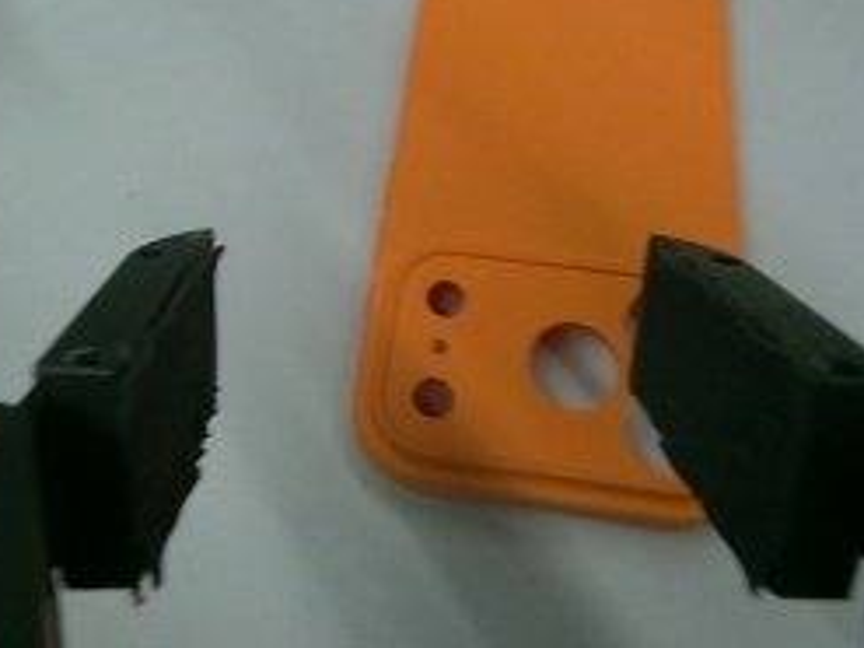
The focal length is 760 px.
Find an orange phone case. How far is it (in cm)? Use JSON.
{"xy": [564, 138], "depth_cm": 16.9}
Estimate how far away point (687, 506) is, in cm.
13.3
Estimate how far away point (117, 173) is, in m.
0.187
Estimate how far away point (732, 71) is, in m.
0.186
